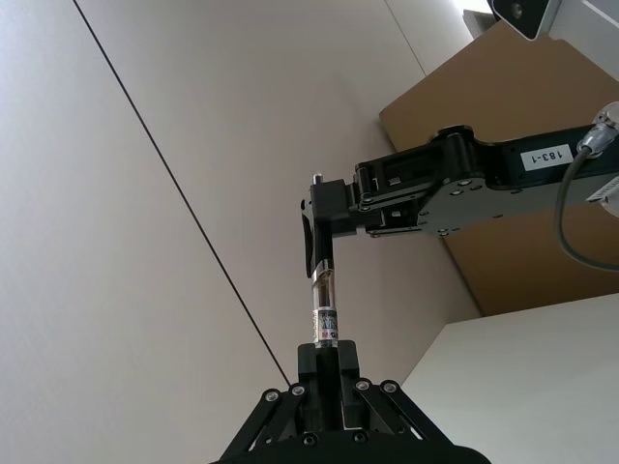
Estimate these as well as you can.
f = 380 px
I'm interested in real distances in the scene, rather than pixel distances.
How far is it from point (550, 304) over to point (286, 296)? -> My estimate is 58.2 cm.
What's the extra depth of point (275, 373) beyond the pen at (321, 295)? -> by 39.0 cm
Estimate the camera's range to point (126, 131). -> Estimated at 54.2 cm.
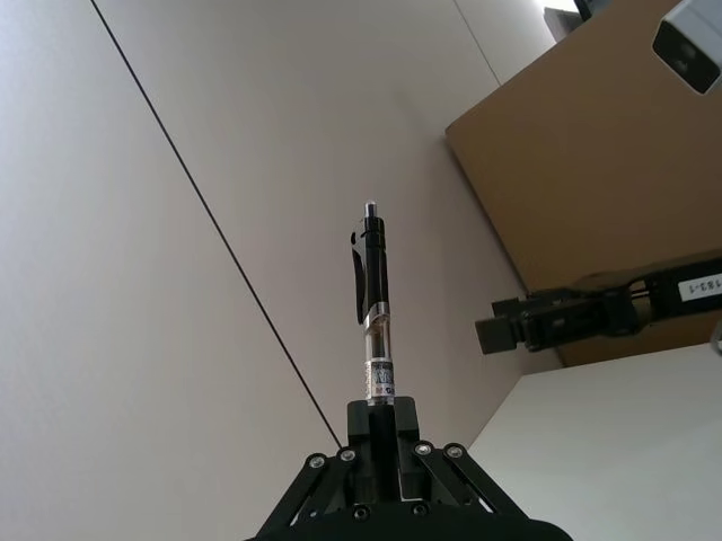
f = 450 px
How far is it from point (534, 450) over to the pen at (375, 296)? -> My estimate is 55.9 cm.
What's the extra depth of point (513, 170) beyond the pen at (375, 296)? -> by 66.4 cm
Estimate the camera's range to point (401, 325). -> Estimated at 70.4 cm.
